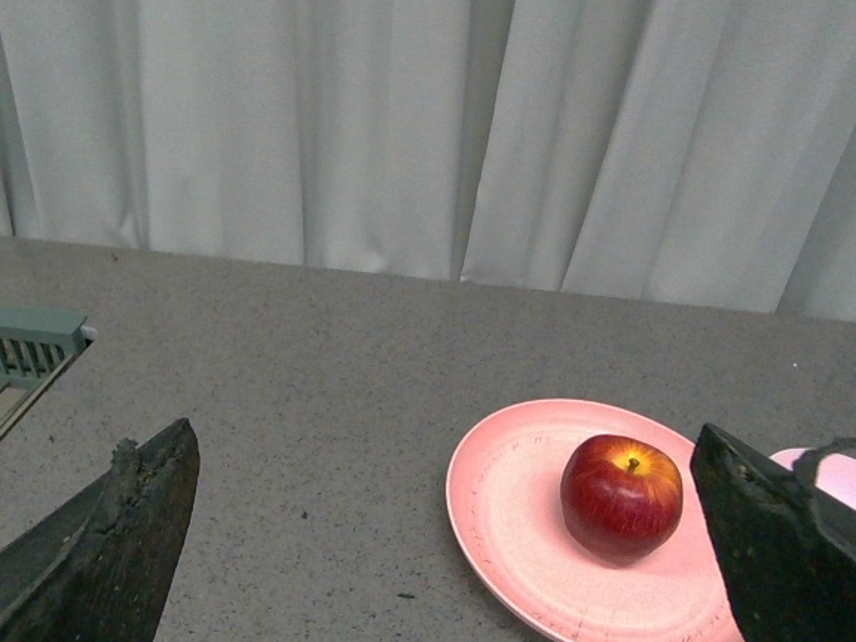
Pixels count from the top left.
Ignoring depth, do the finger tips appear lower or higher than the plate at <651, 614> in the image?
higher
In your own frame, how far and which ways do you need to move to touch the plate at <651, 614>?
right: 0.163 m, down: 0.282 m, forward: 0.160 m
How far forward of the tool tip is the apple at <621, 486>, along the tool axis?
0.199 m
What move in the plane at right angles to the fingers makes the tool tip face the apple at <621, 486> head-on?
right: 0.141 m, down: 0.207 m
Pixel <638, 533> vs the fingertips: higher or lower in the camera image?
lower
